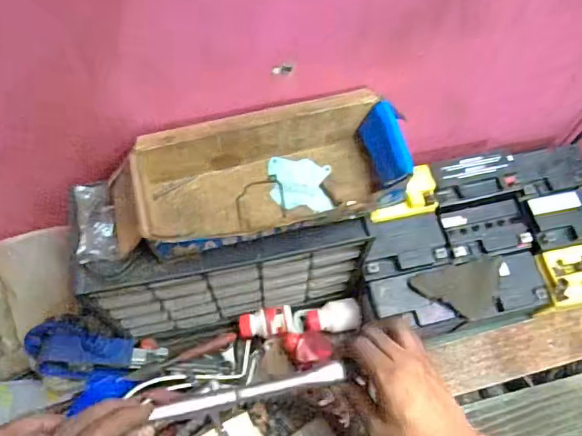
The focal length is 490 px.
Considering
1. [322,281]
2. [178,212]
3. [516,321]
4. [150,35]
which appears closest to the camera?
[150,35]

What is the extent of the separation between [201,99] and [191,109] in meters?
0.01

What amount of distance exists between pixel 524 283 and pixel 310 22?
16.23 inches

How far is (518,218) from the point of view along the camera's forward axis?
0.63 m

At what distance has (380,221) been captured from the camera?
609 mm

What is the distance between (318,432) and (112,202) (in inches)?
13.17

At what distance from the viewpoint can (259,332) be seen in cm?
62.4

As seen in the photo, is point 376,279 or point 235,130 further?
point 376,279

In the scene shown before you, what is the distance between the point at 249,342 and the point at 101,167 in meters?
0.28

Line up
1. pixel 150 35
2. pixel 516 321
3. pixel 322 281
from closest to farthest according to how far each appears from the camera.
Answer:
pixel 150 35 → pixel 322 281 → pixel 516 321

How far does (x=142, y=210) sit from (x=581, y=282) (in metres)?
0.54

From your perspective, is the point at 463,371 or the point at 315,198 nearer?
the point at 315,198

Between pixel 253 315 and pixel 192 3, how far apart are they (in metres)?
0.37

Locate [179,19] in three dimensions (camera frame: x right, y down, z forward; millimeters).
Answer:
(-93, -166, 413)

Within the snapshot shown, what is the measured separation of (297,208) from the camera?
19.71 inches

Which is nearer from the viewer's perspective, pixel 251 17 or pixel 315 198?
pixel 251 17

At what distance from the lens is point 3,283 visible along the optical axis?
0.61 m

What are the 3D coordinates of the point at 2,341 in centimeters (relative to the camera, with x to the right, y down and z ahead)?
(-34.8, 14.9, 59.5)

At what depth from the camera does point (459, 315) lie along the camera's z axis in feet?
1.88

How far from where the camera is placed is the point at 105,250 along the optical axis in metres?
0.47

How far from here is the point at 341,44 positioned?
0.47 meters

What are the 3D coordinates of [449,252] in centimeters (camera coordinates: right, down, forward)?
(19.6, 4.3, 61.0)

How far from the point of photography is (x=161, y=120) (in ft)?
1.65
